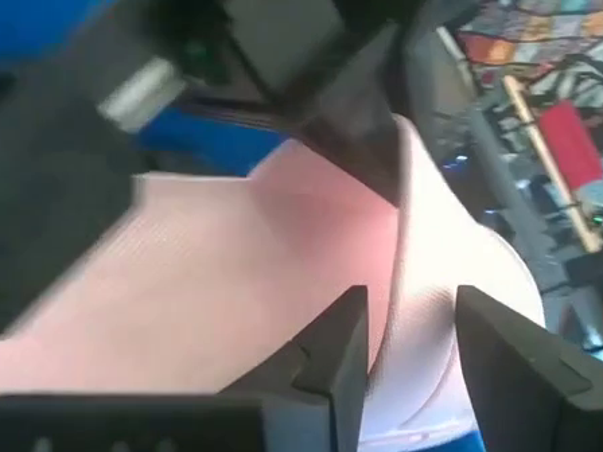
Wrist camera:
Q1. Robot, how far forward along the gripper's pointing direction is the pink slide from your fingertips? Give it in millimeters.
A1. 69

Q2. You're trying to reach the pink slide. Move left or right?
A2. left

